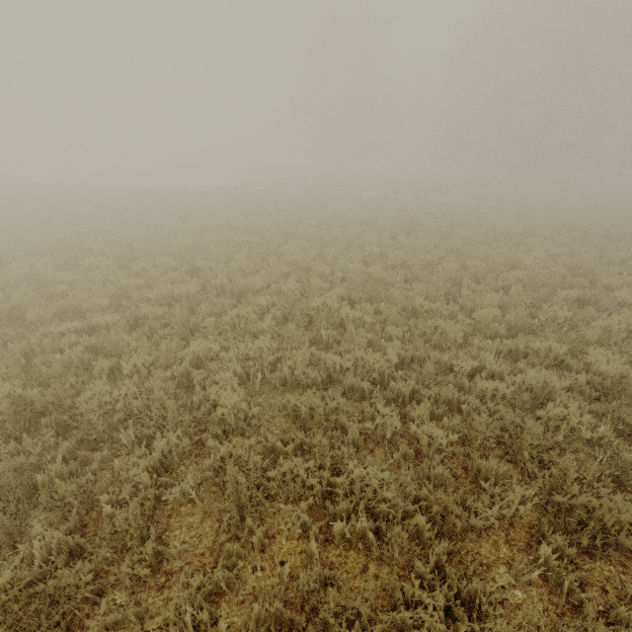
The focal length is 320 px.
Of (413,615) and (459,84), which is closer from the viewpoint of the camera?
(413,615)

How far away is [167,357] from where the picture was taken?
5668 mm

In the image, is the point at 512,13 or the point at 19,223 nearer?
the point at 19,223

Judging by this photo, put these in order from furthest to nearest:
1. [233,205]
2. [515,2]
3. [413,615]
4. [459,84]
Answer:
[459,84] > [515,2] > [233,205] > [413,615]

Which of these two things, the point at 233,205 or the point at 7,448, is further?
the point at 233,205

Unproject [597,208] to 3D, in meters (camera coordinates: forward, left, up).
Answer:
(18.72, -16.70, 6.35)

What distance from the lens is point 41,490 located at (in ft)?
12.0

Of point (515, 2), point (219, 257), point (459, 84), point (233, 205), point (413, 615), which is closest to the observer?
point (413, 615)

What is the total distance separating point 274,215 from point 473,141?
33.7 metres

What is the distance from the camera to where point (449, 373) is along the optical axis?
5492 millimetres

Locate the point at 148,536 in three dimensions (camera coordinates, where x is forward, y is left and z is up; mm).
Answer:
(3244, 1718, -2266)

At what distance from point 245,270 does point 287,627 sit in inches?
312

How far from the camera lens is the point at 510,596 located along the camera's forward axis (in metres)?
2.97

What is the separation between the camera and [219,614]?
2.83 m

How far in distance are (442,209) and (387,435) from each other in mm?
17223

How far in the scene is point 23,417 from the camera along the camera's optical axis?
454cm

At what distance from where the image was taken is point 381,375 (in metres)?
5.50

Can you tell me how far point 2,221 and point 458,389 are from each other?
19.5 m
